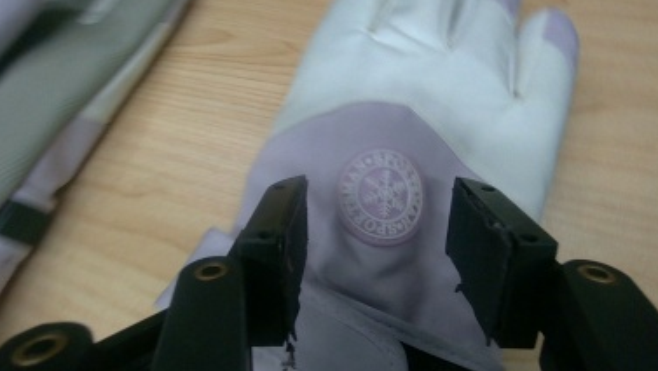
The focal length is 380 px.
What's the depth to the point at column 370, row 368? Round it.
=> Approximately 4 inches
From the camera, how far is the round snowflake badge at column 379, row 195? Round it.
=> Approximately 5 inches
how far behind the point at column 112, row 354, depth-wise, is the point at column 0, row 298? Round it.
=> Approximately 4 inches
